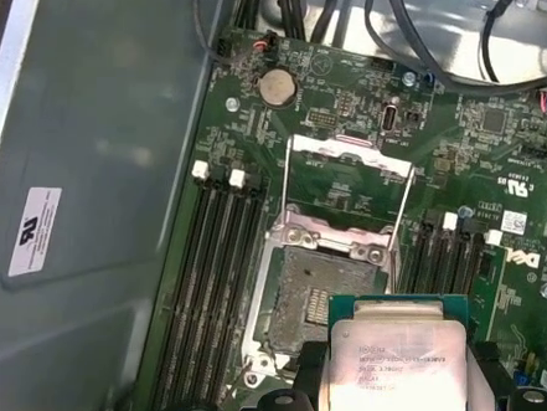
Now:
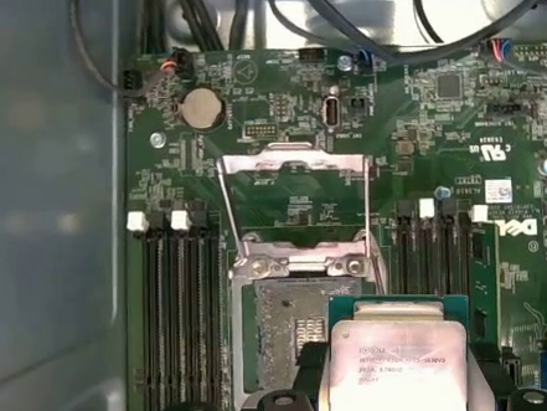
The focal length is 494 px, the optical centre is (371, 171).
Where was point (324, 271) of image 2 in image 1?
[347, 253]
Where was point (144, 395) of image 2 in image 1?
[167, 320]
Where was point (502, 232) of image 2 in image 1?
[508, 259]
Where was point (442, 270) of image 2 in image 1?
[448, 278]
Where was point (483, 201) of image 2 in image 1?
[498, 228]
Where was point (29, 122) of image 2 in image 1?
[146, 67]
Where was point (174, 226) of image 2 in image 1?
[231, 182]
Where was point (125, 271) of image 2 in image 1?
[177, 209]
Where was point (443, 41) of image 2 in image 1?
[498, 81]
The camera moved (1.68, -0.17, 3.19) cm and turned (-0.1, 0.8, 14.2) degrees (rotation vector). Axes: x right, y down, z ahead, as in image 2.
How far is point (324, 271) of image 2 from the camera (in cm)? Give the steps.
In image 1: (347, 253)
Lens distortion: small
Without the rotation = (347, 253) rotated by (0.1, -0.8, -14.2) degrees = (361, 256)
Parallax in x = 361 - 324 = 37 px
Pixels from centre = 361 - 371 = -10 px
Depth = (focal length × move right - pixels from centre × move ahead) / parallax = (494 × 1.68 - (-10) × 3.19) / 37 = (829.92 - (-31.9)) / 37 = 861.82 / 37 = 23.3 cm
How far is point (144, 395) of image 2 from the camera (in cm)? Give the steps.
In image 1: (167, 320)
Lens distortion: small
Without the rotation = (167, 320) rotated by (0.1, -0.8, -14.2) degrees = (202, 366)
Parallax in x = 202 - 144 = 58 px
Pixels from centre = 202 - 371 = -169 px
Depth = (focal length × move right - pixels from centre × move ahead) / parallax = (494 × 1.68 - (-169) × 3.19) / 58 = (829.92 - (-539.11)) / 58 = 1369.03 / 58 = 23.6 cm
